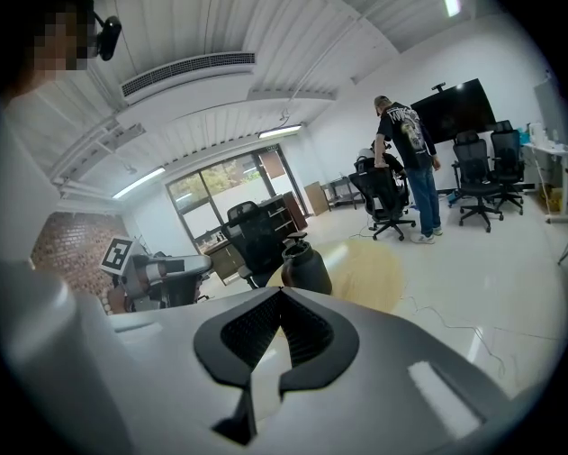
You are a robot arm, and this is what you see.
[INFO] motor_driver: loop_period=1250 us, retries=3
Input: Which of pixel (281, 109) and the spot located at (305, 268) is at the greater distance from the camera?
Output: pixel (281, 109)
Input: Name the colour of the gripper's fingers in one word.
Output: Black
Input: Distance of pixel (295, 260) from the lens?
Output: 0.39 m
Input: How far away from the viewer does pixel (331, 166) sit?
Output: 3.63 m
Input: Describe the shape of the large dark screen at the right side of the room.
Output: The screen is rectangular.
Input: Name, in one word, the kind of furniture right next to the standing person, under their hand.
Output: Chair
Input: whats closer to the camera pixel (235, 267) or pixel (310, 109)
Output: pixel (235, 267)
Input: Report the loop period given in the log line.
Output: The loop period is 1250 us.
